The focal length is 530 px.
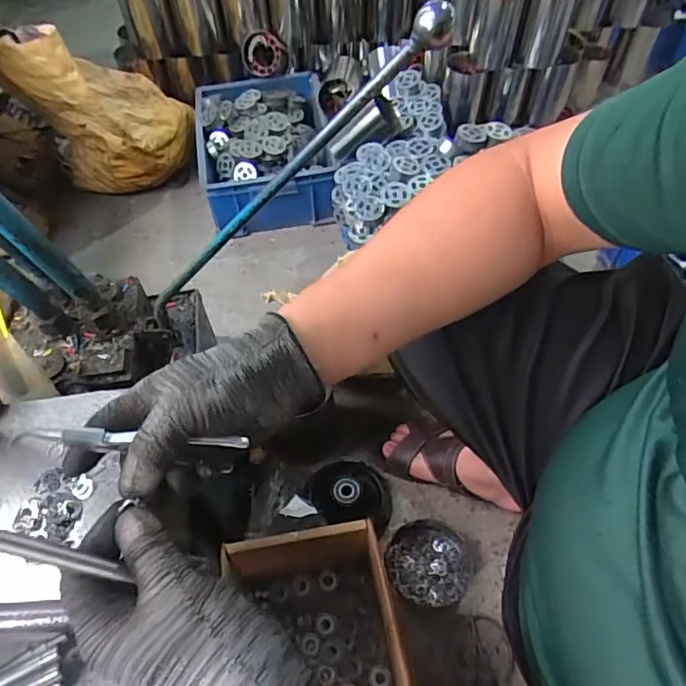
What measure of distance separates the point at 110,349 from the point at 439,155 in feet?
2.253

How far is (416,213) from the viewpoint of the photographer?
0.403m

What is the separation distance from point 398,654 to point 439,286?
42.0cm

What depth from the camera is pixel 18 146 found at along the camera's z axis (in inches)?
48.65

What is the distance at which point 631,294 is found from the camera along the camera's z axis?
19.56 inches

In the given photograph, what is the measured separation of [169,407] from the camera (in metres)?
0.303

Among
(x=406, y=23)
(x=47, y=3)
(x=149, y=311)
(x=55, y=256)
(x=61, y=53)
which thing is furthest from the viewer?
(x=47, y=3)

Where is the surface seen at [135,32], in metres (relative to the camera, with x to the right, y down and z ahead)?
(-0.578, -0.857, 1.511)

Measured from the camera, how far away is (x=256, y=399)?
12.98 inches

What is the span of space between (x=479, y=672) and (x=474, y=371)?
498mm

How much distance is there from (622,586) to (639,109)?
11.21 inches

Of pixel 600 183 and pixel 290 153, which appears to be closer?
pixel 600 183

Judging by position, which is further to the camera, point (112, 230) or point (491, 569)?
point (112, 230)

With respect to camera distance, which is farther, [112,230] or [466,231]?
[112,230]

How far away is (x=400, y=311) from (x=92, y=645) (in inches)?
10.71

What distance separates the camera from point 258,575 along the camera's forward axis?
0.713 metres

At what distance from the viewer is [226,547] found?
0.625 meters

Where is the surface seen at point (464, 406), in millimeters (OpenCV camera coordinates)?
(117, 62, 515)

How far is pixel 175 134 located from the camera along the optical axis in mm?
1294

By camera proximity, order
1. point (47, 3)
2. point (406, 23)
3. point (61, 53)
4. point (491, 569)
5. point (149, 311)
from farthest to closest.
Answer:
point (47, 3)
point (406, 23)
point (61, 53)
point (491, 569)
point (149, 311)

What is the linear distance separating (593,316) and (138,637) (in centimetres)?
43.2

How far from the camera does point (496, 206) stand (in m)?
0.391

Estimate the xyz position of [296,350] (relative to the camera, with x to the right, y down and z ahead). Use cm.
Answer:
(-3.0, 0.6, 34.0)
